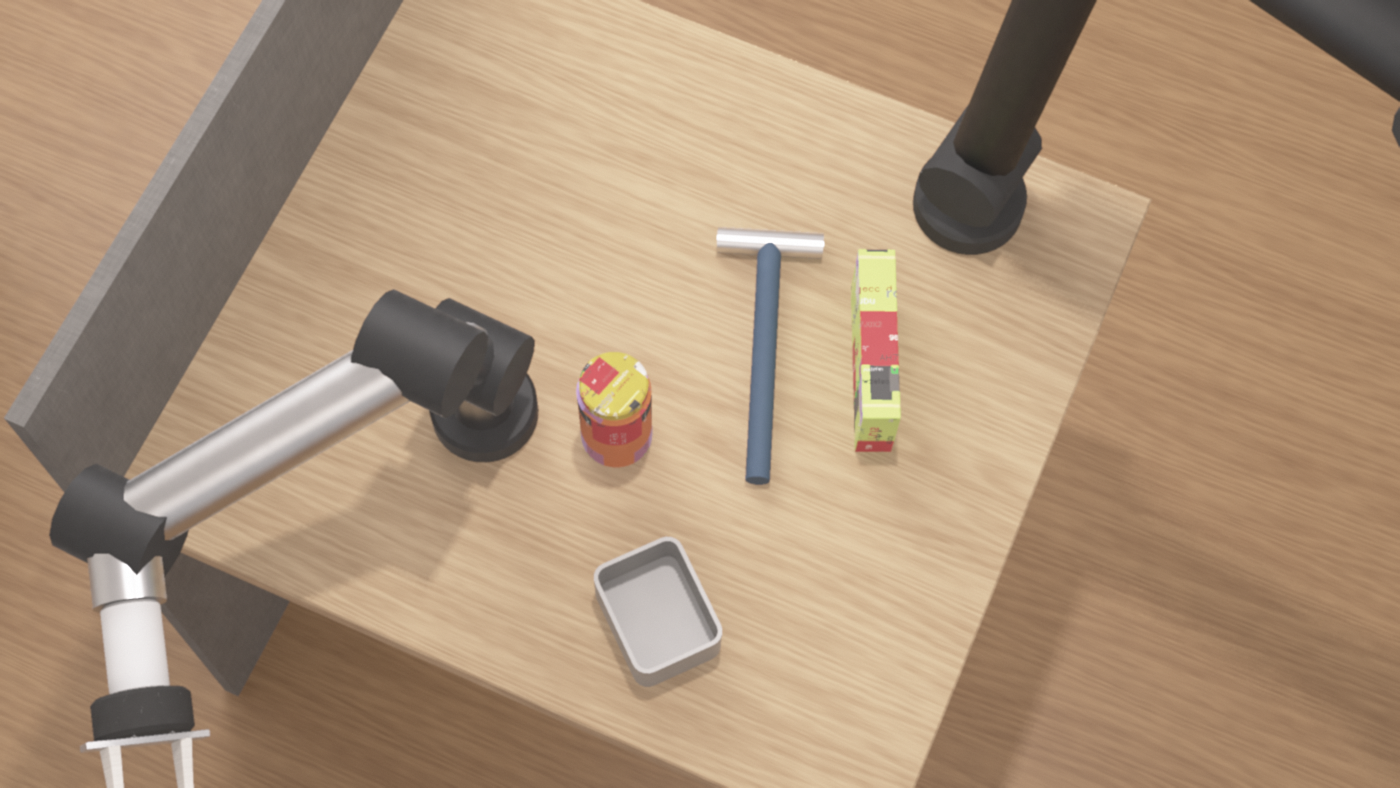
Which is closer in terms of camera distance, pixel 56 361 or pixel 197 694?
pixel 56 361

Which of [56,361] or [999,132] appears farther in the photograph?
[999,132]

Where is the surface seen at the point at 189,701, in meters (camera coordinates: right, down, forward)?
(-0.439, 0.264, 1.762)

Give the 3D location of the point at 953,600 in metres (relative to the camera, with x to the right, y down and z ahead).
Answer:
(0.248, 0.202, 2.004)

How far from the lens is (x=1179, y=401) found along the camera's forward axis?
2.863 metres

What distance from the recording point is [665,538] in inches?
77.50

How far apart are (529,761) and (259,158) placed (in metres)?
0.963

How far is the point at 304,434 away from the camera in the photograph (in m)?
1.757

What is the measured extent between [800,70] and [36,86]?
135.3 cm

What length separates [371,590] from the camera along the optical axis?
199.8 centimetres

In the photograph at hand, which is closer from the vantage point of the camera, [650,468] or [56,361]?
[56,361]

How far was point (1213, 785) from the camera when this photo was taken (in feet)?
8.724

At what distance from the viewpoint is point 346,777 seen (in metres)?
2.646

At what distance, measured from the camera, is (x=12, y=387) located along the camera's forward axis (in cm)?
284.3

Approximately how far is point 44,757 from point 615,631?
1.065m

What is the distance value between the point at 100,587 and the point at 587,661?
468mm

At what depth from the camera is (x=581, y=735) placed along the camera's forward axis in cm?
267.1
